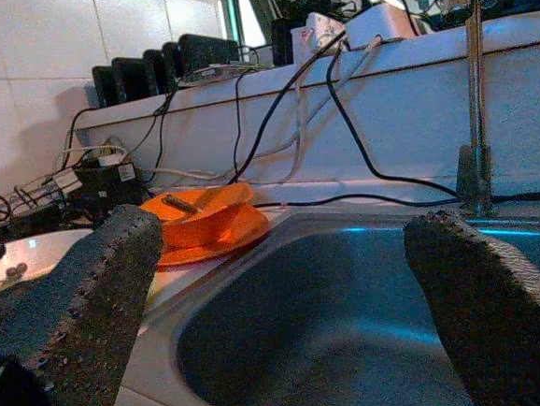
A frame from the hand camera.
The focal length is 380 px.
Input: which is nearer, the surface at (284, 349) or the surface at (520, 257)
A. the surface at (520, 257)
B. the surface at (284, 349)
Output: A. the surface at (520, 257)
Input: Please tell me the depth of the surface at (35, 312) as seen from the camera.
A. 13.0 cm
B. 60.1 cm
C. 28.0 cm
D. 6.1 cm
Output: D. 6.1 cm
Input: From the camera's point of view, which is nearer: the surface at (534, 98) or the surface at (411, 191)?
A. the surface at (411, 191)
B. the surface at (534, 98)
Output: B. the surface at (534, 98)
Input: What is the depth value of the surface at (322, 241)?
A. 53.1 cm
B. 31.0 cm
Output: A. 53.1 cm
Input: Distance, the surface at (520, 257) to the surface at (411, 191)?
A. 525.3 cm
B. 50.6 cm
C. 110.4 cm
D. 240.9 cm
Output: B. 50.6 cm
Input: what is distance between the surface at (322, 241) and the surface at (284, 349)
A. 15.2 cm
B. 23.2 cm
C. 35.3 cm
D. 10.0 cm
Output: A. 15.2 cm
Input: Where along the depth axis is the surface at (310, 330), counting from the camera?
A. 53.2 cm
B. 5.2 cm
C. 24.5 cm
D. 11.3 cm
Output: A. 53.2 cm
